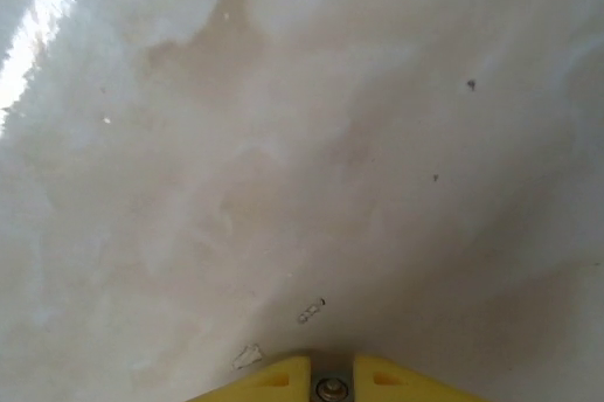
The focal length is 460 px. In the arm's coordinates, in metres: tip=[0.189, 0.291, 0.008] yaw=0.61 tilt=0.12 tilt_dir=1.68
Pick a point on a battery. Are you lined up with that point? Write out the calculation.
Battery: pixel (331, 394)
Spot straight below the gripper: (330, 380)
Error right in the image ≈ -0.001 m
Error up in the image ≈ -0.001 m
Image right, in the arm's axes = (cos(yaw), sin(yaw)) = (cos(0.61), sin(0.61)) = (0.820, 0.573)
Image up, in the arm's axes = (-sin(yaw), cos(yaw)) = (-0.573, 0.820)
Move = error right · image right + error up · image up = -0.001 · (0.820, 0.573) + (-0.001) · (-0.573, 0.820) = (0.000, -0.001) m
Goal = tip + move = (0.189, 0.291) + (0.000, -0.001) = (0.189, 0.290) m
Distance to move = √(0.000² + (-0.001)²) = 0.001 m
Lined up (within 0.02 m)? 0.001 < 0.02, so yes
